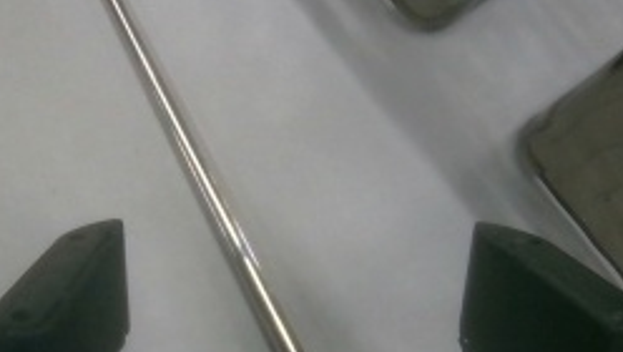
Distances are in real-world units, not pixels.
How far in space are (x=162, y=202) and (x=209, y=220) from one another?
0.046ft

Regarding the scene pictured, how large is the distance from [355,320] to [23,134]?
0.106 meters

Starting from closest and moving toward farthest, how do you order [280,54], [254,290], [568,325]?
1. [568,325]
2. [254,290]
3. [280,54]

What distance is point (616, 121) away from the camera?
0.451ft

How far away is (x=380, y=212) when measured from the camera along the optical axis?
15.8 cm

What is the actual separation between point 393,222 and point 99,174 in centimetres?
8.4

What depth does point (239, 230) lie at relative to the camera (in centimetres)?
15.0

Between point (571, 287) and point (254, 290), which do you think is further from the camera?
point (254, 290)

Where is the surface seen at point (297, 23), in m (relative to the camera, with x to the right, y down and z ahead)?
(-0.005, -0.046, 0.171)

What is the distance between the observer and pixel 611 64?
0.458 ft

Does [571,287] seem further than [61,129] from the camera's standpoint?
No

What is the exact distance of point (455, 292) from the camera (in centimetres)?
15.5

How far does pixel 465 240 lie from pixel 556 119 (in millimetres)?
41

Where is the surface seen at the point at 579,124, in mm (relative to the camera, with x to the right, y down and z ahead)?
(68, -13, 150)

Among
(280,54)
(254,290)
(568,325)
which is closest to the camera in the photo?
(568,325)

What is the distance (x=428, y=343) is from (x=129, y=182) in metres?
0.093

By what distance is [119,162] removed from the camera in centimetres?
14.9

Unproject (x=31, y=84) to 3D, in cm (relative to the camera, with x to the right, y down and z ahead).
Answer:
(-8.1, -2.7, 15.1)

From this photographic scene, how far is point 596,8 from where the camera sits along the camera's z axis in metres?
0.191

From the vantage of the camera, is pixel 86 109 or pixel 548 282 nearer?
pixel 548 282

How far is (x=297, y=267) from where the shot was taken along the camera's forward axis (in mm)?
150

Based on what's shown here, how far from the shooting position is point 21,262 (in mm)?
136

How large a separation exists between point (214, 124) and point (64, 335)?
98 mm
